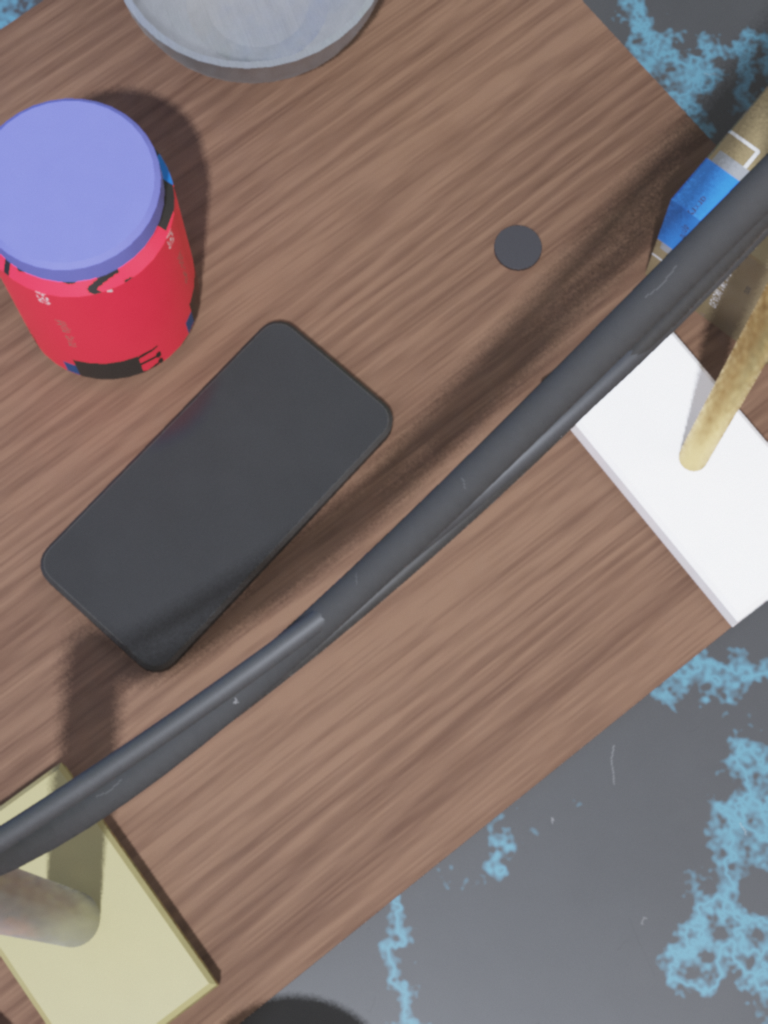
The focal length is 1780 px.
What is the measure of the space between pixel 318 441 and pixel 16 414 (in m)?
0.13

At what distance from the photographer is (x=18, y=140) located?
0.65m

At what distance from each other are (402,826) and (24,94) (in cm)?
35.7

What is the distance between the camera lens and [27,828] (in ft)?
1.57

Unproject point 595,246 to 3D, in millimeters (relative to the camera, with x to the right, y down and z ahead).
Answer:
(90, -113, 759)

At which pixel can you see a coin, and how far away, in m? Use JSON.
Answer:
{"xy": [517, 247], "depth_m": 0.757}

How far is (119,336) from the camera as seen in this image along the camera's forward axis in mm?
695

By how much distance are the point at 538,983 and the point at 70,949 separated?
0.18 metres

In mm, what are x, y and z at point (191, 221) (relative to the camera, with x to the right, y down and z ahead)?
(-82, -124, 763)

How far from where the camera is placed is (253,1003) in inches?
26.62

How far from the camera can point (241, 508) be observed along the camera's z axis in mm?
720

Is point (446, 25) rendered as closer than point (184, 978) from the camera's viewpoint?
No

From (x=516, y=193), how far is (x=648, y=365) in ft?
0.33

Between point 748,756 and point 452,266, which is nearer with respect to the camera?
point 748,756

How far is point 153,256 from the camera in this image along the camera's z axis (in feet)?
2.15

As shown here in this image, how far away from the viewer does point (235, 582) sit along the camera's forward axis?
71.2 centimetres

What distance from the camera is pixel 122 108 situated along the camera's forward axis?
777mm

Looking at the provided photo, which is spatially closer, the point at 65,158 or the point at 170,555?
the point at 65,158
